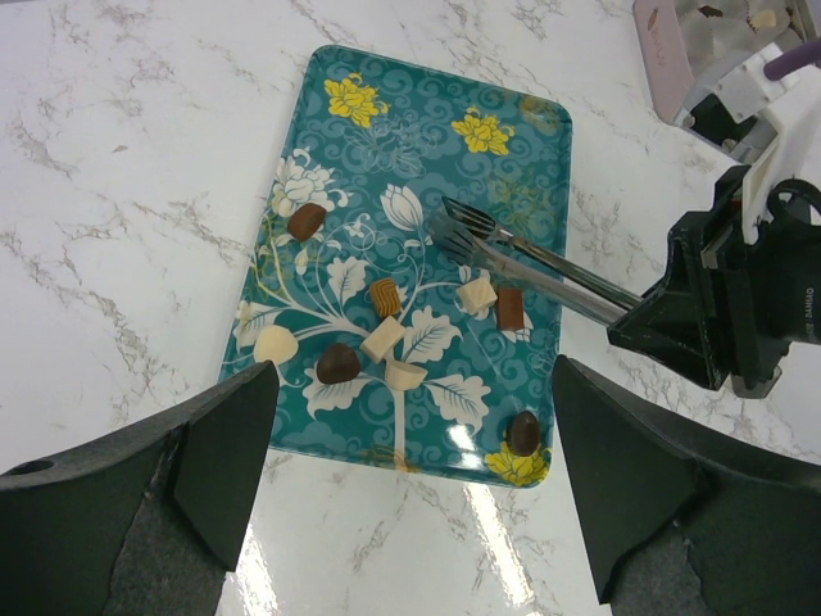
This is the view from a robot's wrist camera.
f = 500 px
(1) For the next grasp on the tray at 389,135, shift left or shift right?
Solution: Confirmed: left.
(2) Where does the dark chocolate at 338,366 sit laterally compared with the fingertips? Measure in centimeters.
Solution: Around 5.8 cm to the left.
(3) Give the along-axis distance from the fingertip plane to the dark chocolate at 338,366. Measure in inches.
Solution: About 5.1 in, forward only.
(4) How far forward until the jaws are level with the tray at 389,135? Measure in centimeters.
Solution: Looks like 34.9 cm.
